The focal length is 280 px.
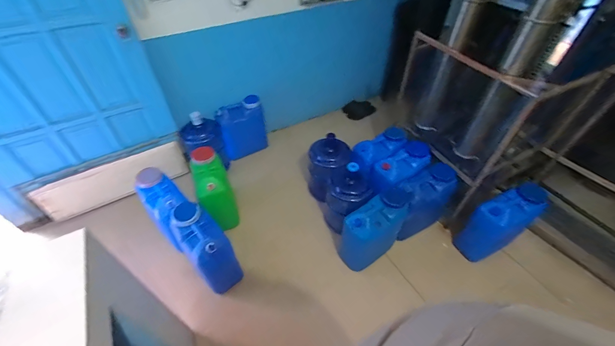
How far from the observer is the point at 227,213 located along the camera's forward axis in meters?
1.560

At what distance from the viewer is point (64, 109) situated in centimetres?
136.6

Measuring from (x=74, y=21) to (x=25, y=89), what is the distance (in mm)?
377

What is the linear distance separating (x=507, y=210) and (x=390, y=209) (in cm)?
54.5

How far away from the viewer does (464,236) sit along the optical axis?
61.19 inches

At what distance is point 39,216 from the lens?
1.639 metres

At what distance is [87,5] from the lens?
1204 mm

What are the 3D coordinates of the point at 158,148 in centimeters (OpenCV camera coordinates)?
(-92.9, -15.1, 174.8)

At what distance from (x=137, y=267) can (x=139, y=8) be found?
122.5 centimetres

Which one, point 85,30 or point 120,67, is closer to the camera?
point 85,30

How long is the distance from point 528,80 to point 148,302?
154.1 cm

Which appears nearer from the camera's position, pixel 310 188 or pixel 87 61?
pixel 87 61

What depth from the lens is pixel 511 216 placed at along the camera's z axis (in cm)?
131.5

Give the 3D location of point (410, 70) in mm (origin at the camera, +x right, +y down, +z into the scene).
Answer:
(615, -608, 1670)

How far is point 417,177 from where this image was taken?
1.395m

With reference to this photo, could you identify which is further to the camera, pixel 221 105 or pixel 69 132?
pixel 221 105

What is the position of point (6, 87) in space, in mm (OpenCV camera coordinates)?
(-1284, -366, 1194)

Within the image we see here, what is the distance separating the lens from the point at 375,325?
1.399 meters

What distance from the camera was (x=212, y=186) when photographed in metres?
1.380

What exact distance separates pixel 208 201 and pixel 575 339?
5.018 ft

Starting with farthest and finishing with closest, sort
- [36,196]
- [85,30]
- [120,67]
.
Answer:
[36,196] > [120,67] > [85,30]

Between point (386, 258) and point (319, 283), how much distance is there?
39.1 centimetres

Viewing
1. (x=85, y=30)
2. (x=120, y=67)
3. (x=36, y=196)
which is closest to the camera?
(x=85, y=30)
